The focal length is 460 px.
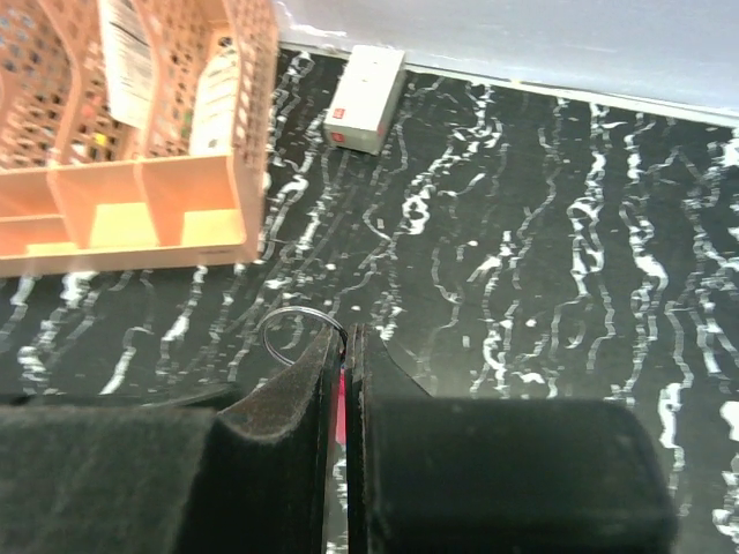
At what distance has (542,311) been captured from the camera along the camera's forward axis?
0.400 metres

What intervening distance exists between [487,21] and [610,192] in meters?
0.217

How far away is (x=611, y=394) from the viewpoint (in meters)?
0.369

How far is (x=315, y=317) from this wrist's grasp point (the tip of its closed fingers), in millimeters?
266

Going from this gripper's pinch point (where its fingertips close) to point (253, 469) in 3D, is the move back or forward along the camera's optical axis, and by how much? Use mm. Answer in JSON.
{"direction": "back", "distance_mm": 101}

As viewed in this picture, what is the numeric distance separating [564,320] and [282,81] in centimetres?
40.4

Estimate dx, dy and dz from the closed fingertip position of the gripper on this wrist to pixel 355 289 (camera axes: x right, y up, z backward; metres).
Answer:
(-0.006, 0.009, -0.275)

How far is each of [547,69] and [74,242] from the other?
0.513 m

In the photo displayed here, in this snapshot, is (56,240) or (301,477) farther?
(56,240)

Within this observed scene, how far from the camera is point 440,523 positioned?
29 millimetres

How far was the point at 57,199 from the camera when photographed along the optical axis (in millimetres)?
399

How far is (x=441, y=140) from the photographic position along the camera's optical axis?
0.477 meters

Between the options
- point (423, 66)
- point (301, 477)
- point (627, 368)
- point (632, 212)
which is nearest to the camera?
point (301, 477)

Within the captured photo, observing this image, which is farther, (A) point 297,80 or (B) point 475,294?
(A) point 297,80

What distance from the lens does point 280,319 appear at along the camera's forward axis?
420 mm

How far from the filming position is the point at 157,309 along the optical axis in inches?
17.13

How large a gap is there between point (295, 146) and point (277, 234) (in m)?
0.108

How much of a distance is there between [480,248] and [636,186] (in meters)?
0.166

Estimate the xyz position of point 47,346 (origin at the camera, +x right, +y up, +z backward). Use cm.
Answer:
(-31.0, -6.3, -43.2)

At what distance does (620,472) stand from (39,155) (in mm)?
603

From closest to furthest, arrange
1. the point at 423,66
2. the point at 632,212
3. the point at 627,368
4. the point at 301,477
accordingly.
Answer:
the point at 301,477, the point at 627,368, the point at 632,212, the point at 423,66

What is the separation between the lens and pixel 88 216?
43.6cm

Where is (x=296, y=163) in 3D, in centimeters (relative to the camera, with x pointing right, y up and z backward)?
(-7.9, 12.6, -48.3)

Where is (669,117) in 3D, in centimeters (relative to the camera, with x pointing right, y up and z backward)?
(30.7, 16.9, -46.1)

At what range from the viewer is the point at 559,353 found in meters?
0.385

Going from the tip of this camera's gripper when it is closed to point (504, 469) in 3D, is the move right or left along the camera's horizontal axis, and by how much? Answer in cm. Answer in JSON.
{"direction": "right", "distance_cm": 1.7}
